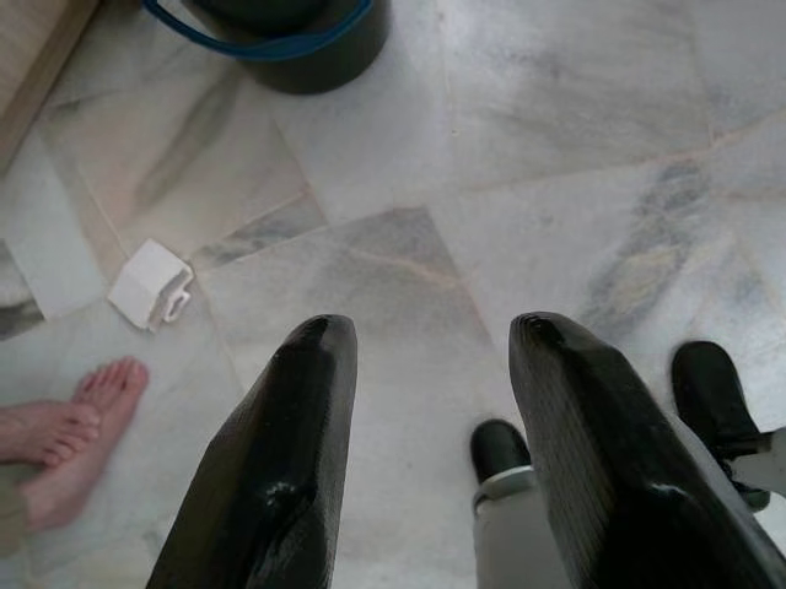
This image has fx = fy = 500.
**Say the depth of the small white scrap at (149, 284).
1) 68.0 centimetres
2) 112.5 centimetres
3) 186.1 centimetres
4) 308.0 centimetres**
1

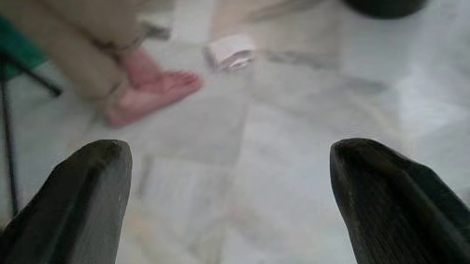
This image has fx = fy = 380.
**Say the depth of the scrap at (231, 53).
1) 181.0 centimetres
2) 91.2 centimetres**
2

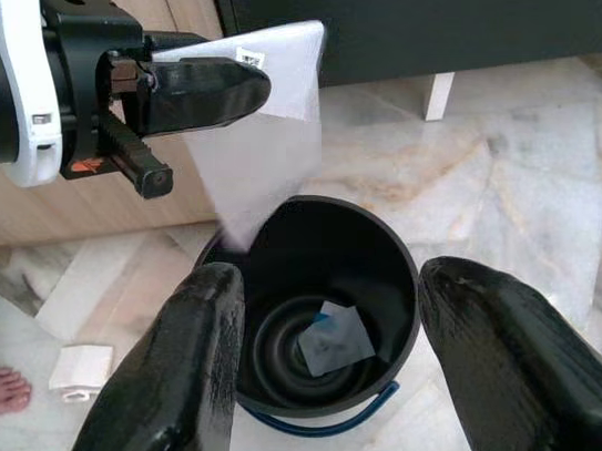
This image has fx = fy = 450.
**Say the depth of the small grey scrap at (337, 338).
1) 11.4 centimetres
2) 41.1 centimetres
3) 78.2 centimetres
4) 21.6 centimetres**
3

